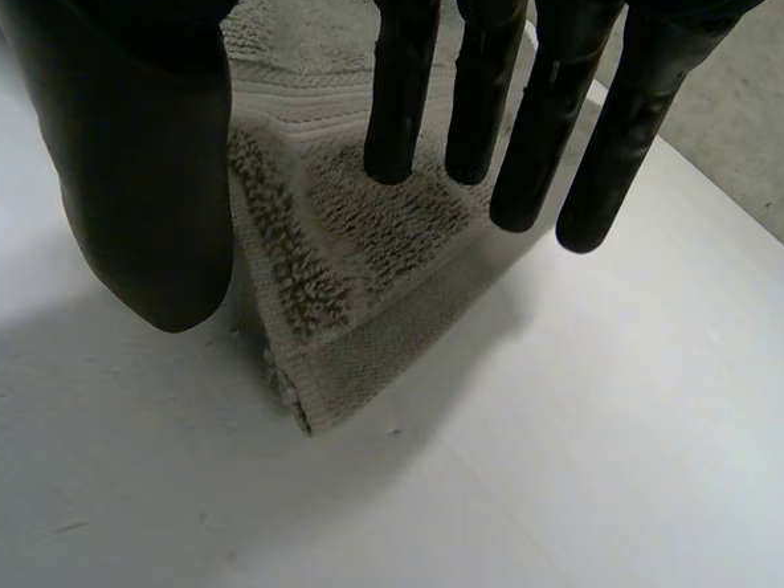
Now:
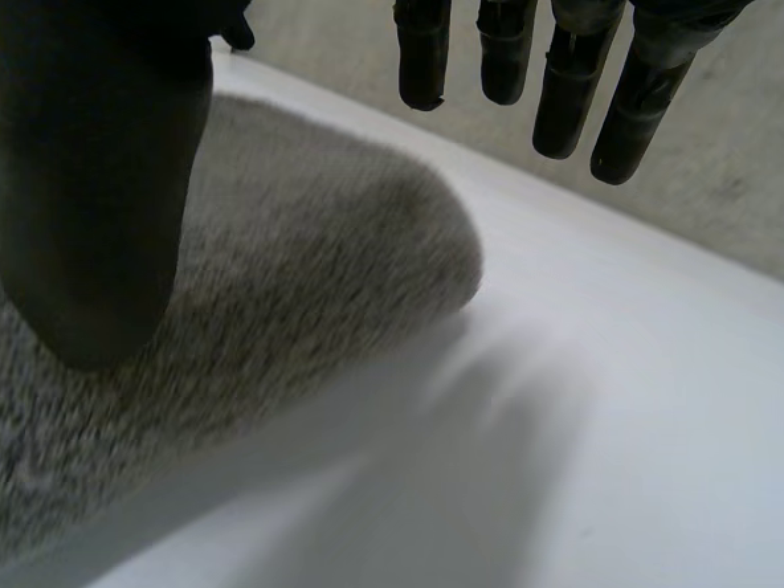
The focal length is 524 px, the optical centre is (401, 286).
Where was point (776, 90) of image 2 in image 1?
out of view
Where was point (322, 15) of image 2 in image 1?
out of view
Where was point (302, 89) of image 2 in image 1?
out of view
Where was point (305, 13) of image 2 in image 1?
out of view
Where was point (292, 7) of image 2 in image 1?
out of view
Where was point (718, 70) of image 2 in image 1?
out of view
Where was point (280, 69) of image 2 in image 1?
out of view
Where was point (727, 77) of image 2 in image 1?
out of view
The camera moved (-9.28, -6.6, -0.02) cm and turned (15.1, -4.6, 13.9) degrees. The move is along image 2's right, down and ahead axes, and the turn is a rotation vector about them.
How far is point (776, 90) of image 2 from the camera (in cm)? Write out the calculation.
Match in image 1: out of view, so can't triangulate
Estimated depth ≈ 52.1 cm
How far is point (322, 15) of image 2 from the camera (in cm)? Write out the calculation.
Match in image 1: out of view, so can't triangulate
Estimated depth ≈ 78.6 cm
